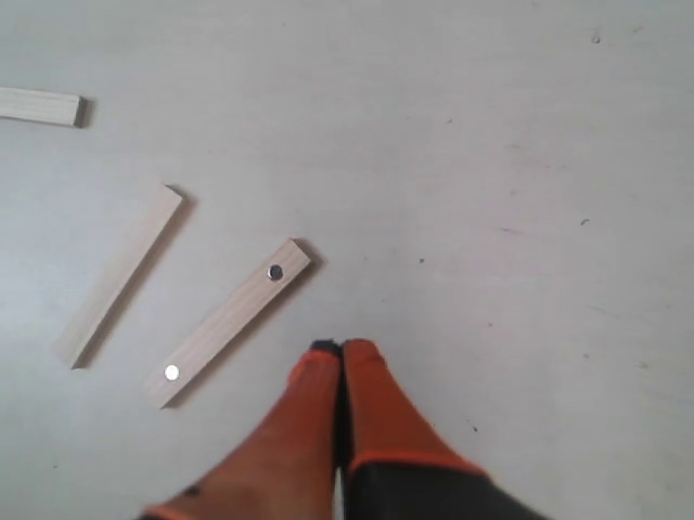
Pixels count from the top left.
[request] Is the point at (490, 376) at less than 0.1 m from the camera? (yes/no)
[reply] no
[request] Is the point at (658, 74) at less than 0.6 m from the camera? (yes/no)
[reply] yes
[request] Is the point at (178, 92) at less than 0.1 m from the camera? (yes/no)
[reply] no
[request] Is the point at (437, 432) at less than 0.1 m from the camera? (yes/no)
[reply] no
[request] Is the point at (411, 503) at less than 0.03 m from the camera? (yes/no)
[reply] no
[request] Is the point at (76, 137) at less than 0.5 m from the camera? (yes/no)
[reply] yes
